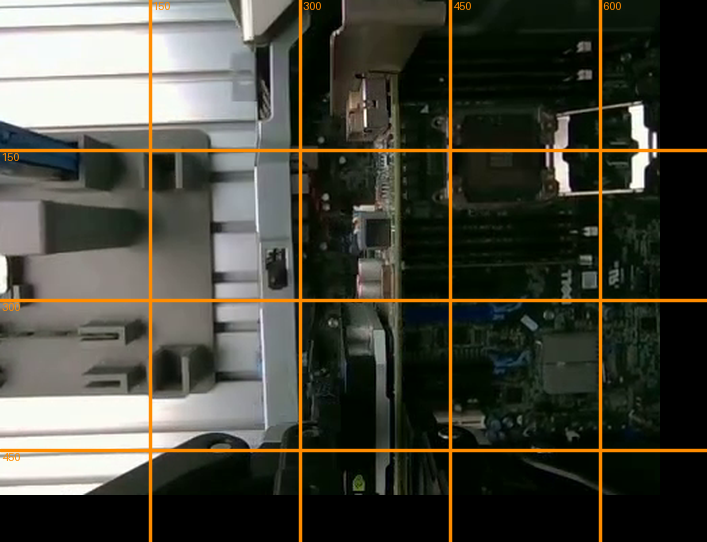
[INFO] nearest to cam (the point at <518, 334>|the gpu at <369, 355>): The gpu at <369, 355>.
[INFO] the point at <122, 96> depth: 42 cm.
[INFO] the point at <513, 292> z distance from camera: 40 cm.
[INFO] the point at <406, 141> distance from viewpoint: 39 cm.
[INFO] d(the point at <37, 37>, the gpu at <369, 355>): 42 cm.
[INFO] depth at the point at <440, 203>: 40 cm.
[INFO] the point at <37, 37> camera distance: 42 cm.
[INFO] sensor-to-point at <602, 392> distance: 41 cm.
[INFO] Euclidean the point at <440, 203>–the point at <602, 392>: 19 cm.
